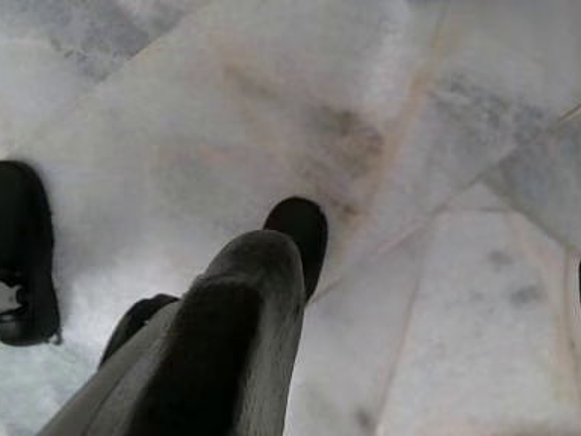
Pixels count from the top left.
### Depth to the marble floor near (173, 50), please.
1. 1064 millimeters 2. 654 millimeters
2. 654 millimeters

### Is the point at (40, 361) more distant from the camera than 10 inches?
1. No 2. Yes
2. Yes

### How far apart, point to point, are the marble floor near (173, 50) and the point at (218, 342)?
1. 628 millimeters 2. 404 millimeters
1. 628 millimeters

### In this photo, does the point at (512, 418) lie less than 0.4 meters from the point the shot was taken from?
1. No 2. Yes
1. No

